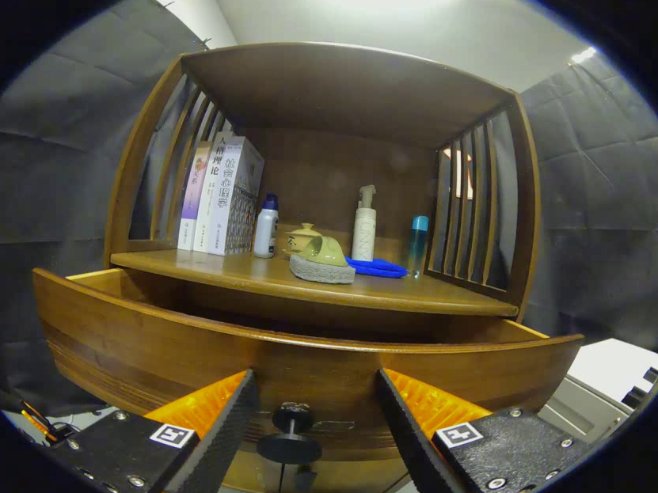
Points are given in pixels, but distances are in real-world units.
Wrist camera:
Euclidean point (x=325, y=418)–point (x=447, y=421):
4 inches
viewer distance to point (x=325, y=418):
5 inches
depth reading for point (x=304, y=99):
17 inches
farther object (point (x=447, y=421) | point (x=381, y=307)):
point (x=381, y=307)
